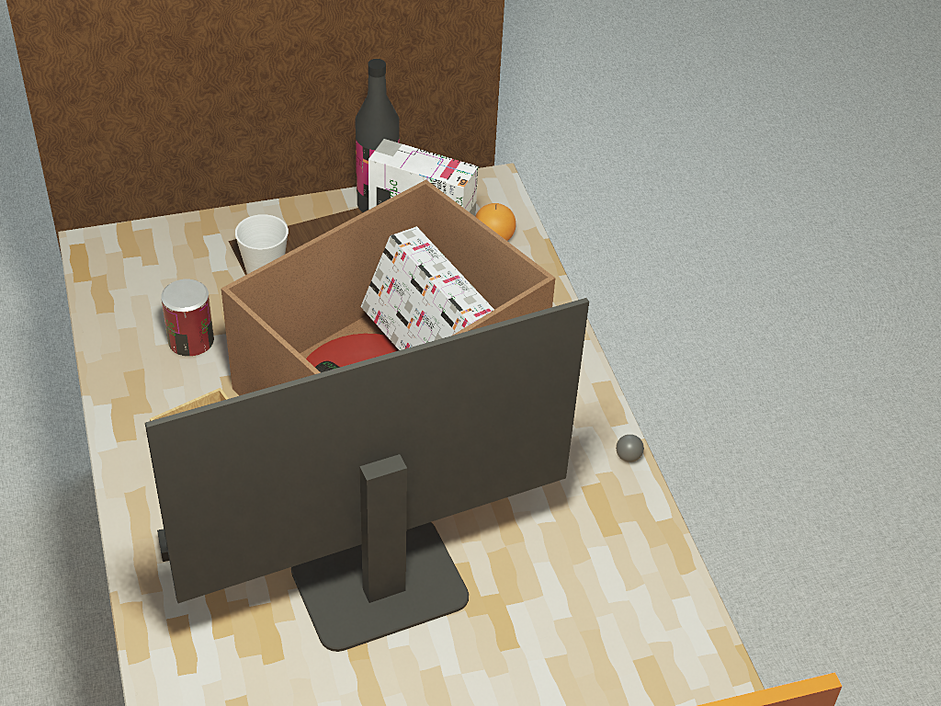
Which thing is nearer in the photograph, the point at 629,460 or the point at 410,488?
the point at 410,488

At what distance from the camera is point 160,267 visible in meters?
2.557

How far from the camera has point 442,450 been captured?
1.956 metres

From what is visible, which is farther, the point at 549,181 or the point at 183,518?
the point at 549,181

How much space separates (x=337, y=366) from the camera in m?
2.327

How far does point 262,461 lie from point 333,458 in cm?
9.6

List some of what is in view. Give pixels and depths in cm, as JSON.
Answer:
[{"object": "box", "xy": [420, 293], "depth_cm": 229.4}, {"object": "ball", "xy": [629, 448], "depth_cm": 226.3}]

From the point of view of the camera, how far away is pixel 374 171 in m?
2.460

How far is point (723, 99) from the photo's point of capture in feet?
14.159

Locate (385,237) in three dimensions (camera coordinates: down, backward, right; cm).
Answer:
(-18.6, -240.2, -13.7)

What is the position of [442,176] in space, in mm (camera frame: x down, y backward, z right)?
(-286, -2422, -46)

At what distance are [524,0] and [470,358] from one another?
118.21 inches

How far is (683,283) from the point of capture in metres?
3.766

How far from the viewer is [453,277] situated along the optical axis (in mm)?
2289

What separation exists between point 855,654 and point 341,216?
136.9 centimetres

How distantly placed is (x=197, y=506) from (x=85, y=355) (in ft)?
2.194

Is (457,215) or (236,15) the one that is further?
(236,15)

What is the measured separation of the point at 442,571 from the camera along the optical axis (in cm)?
212.5
